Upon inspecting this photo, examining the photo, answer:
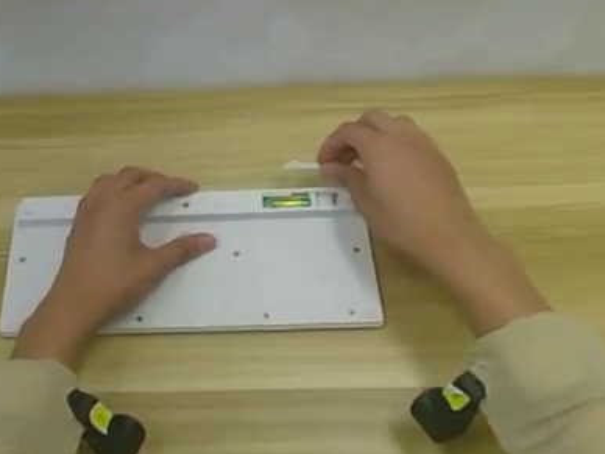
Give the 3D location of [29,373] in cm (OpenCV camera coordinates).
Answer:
(-16.3, 9.8, 48.0)

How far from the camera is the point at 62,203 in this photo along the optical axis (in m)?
0.622

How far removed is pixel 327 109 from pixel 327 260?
6.03 inches

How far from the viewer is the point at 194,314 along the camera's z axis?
60.3 cm

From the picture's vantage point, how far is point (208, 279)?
24.14 inches

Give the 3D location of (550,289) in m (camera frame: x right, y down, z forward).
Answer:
(0.181, 0.048, 0.645)

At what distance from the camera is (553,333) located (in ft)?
1.589

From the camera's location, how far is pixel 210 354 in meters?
0.595

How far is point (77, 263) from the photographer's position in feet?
1.829

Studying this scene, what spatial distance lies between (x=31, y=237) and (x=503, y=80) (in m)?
0.423

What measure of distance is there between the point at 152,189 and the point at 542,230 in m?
0.307

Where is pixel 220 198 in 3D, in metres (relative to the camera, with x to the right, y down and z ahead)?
(-0.065, -0.025, 0.636)

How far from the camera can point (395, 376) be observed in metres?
0.596

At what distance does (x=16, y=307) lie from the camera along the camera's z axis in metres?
0.584

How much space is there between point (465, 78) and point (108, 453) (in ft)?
1.439

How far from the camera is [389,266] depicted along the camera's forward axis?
0.636m
